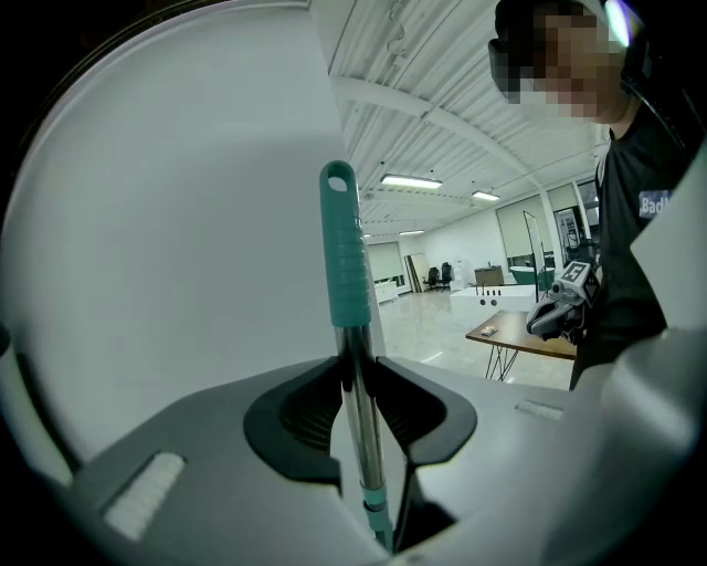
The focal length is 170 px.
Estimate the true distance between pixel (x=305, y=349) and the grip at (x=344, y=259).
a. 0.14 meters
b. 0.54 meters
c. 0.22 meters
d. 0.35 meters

a

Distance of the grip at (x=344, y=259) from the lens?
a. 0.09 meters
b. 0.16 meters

a

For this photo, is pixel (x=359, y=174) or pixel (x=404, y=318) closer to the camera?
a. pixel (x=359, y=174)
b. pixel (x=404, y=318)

a

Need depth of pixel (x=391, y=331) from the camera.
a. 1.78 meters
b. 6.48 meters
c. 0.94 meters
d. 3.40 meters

d

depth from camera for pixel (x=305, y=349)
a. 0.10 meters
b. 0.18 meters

b

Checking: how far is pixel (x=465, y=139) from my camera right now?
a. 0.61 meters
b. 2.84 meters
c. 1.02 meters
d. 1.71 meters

d

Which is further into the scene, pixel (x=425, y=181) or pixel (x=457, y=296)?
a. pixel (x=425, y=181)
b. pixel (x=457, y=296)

b

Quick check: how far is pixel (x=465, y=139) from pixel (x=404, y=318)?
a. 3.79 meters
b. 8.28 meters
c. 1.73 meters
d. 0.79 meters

a

